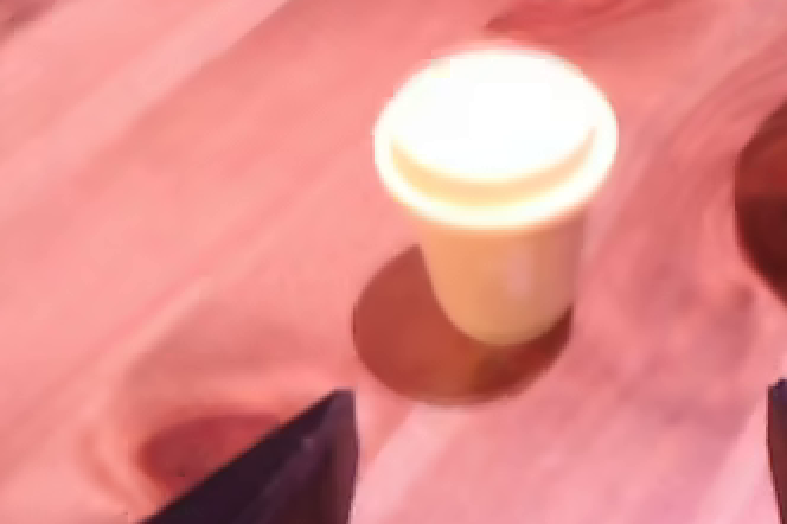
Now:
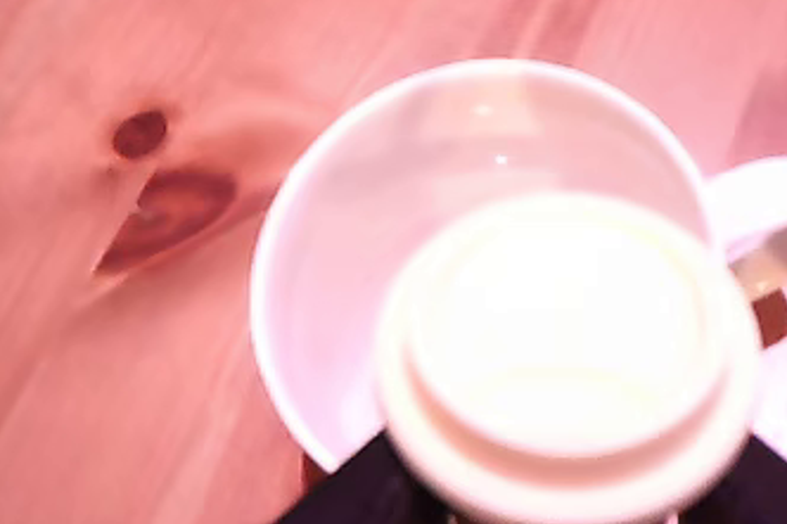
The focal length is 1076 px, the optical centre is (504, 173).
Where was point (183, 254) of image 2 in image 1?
[580, 30]
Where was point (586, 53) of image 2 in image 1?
out of view
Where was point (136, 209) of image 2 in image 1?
out of view
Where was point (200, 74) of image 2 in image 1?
out of view
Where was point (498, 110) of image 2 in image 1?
out of view
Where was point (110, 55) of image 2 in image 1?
out of view
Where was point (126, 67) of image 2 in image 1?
out of view
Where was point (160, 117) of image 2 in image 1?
out of view
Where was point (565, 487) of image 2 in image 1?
moved
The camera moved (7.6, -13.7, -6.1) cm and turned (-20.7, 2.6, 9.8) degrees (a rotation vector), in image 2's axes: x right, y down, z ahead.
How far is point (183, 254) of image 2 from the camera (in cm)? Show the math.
Same point in image 1: (580, 30)
Lens distortion: small
With the camera's turn undone = (580, 30) rotated by (20.7, -2.6, -9.8) degrees = (472, -411)
Shift in y = -411 − 254 = -665 px
Pixels from centre = -411 − 173 = -584 px
Depth = (focal length × move down − pixels from centre × move ahead) ÷ shift = (1076 × (-13.7) − (-584) × (-6.1)) ÷ (-665) = (-14741.2 − 3562.4) ÷ (-665) = -18303.6 ÷ (-665) = 27.5 cm
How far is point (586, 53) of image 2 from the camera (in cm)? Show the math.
Same point in image 1: out of view, so can't triangulate
Depth ≈ 28.6 cm
